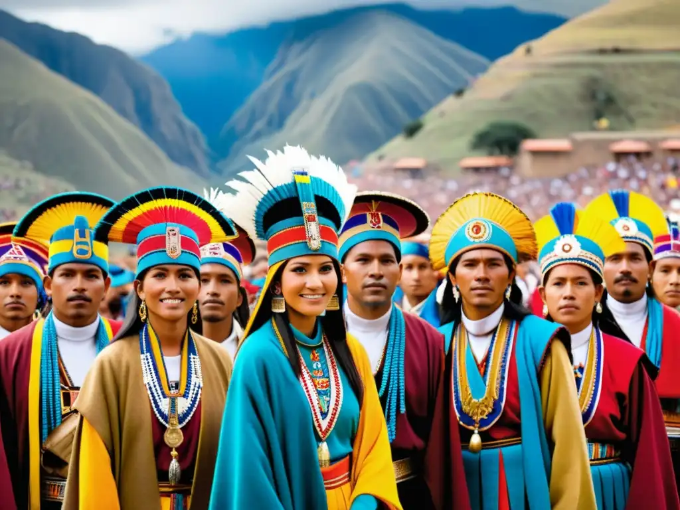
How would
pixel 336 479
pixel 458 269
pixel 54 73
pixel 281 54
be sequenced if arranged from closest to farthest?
1. pixel 336 479
2. pixel 458 269
3. pixel 54 73
4. pixel 281 54

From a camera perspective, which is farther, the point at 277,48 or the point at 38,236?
the point at 277,48

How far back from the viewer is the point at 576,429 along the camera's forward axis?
4422 millimetres

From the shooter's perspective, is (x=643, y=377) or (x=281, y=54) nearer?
(x=643, y=377)

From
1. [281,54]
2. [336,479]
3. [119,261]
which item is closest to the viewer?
[336,479]

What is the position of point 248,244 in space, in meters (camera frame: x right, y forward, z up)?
(-0.60, 6.07, 0.07)

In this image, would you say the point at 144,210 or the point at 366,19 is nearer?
the point at 144,210

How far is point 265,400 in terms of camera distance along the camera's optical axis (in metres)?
3.61

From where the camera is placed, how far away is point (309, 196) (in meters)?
3.80

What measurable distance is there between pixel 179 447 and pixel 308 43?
5035cm

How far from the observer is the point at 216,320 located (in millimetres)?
5980

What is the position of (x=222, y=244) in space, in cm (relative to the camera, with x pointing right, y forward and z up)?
(-75, 590, 7)

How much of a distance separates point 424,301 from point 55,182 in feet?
101

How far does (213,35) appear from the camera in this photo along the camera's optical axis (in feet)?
150

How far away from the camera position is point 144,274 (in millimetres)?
4246

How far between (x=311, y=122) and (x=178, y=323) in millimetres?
44421

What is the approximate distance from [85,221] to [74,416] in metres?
1.13

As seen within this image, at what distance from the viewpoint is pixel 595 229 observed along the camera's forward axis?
5.31 metres

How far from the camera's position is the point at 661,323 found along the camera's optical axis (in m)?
6.10

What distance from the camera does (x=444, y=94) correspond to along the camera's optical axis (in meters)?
54.0

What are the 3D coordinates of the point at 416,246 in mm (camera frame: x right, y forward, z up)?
(605, 7387, 71)

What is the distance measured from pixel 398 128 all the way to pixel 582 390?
1814 inches

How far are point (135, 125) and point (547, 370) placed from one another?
42.3 meters
